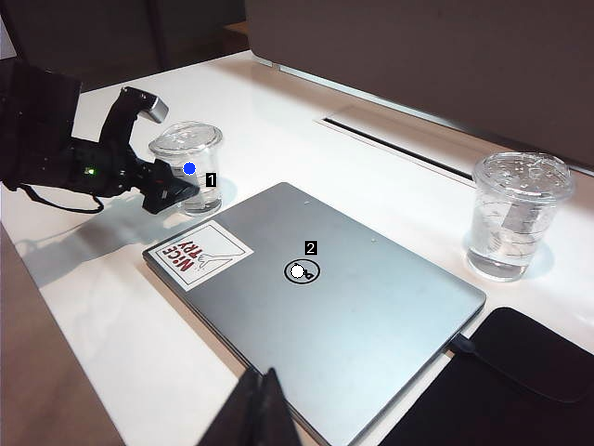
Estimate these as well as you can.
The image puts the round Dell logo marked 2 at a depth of 47.1 cm.
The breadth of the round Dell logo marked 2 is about 3.9 cm.
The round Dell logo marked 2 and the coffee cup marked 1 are 19.7 cm apart.
